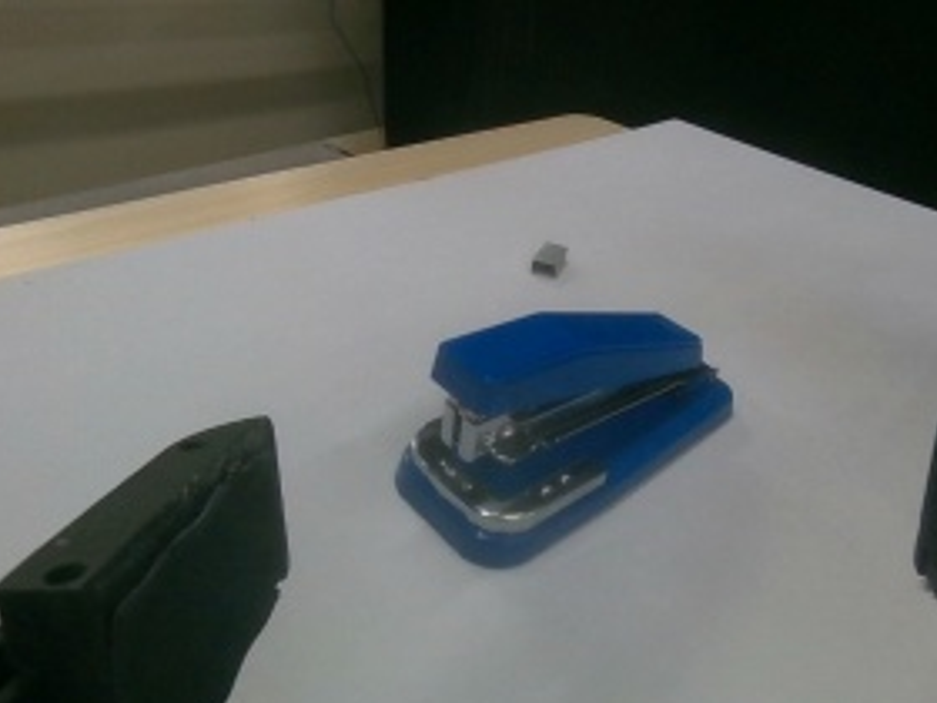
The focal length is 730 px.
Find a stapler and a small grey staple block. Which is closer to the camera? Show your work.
Stapler: at (583, 393), depth ≈ 23.0 cm
Small grey staple block: at (550, 259), depth ≈ 37.2 cm
Depths: 23.0 < 37.2
Closer: stapler
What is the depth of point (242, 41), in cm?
143.1
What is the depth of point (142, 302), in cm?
31.4
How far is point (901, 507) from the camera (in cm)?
26.4
